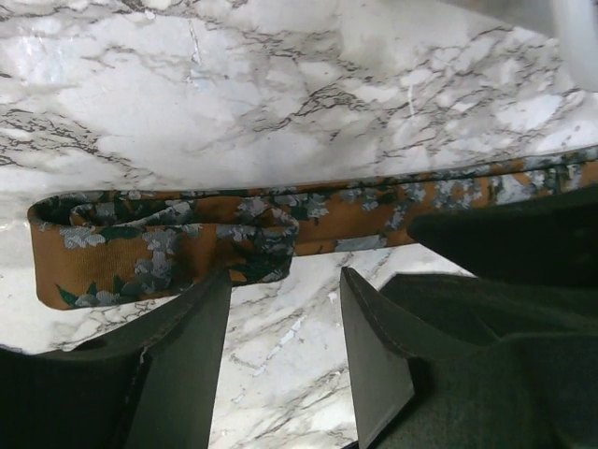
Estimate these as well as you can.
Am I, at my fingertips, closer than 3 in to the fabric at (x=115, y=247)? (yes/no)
yes
